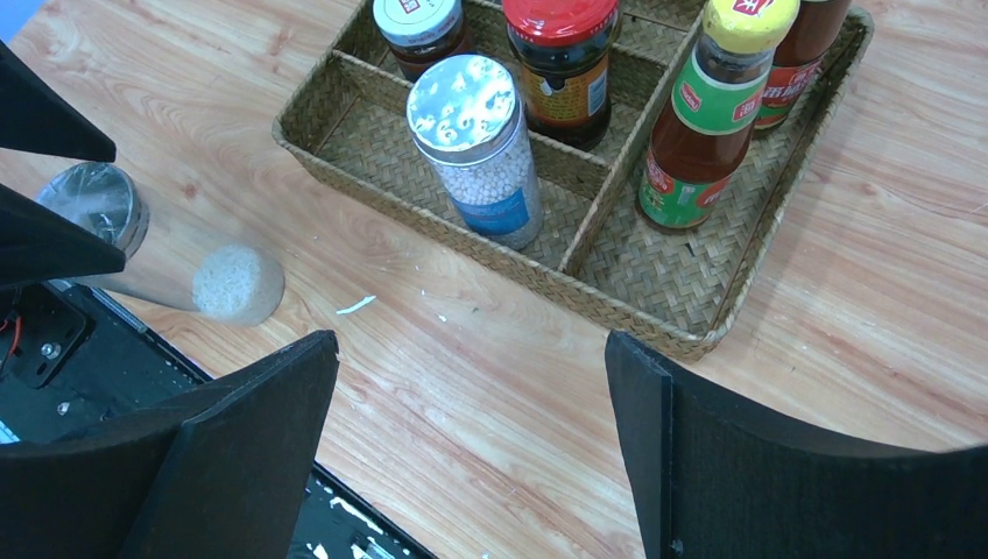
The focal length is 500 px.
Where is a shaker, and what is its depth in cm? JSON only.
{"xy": [220, 282], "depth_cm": 35.2}
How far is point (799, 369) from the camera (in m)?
0.32
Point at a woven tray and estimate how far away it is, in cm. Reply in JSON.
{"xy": [656, 284], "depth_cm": 35.4}
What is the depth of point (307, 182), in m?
0.44
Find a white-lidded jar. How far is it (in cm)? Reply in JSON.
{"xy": [464, 113], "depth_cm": 24.5}
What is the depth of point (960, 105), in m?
0.35
